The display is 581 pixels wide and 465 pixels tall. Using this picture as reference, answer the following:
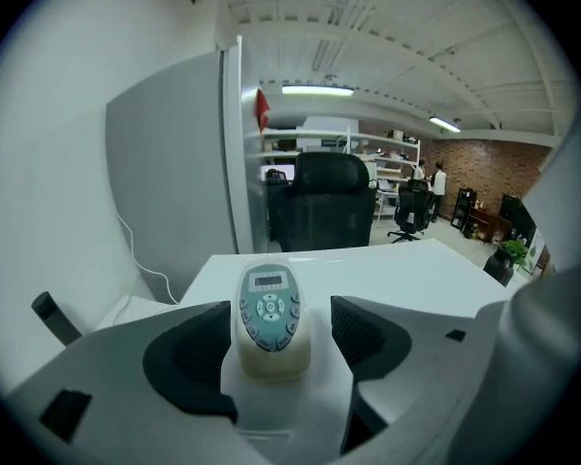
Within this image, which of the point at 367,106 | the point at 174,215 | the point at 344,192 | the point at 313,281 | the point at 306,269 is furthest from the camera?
the point at 367,106

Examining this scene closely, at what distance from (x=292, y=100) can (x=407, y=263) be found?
149.01 inches

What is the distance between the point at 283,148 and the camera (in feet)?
11.14

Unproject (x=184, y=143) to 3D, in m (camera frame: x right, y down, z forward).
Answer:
(-0.287, -0.244, 0.304)

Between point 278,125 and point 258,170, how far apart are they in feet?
12.66

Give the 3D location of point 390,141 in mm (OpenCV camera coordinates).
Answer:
(2258, -2008, 2598)

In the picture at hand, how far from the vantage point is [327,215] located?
0.63 meters

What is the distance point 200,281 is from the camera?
18.0 cm

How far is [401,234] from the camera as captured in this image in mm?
2238

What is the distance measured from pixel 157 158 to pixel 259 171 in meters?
0.35

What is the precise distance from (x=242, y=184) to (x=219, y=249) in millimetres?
232

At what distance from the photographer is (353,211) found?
0.64 metres

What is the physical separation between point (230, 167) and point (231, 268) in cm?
27.3

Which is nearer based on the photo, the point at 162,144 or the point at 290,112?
the point at 162,144

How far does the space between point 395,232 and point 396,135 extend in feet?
7.31

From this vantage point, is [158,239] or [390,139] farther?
[390,139]

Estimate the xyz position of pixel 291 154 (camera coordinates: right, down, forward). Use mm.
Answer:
(31, -1614, 2816)

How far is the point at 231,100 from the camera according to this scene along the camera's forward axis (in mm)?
271

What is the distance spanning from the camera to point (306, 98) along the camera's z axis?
2.53m

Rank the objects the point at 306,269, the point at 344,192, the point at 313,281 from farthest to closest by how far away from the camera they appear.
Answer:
the point at 344,192
the point at 306,269
the point at 313,281

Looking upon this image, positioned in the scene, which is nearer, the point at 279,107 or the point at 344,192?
the point at 344,192

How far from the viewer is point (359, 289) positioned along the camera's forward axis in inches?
6.42

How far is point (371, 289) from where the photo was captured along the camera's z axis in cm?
16.1
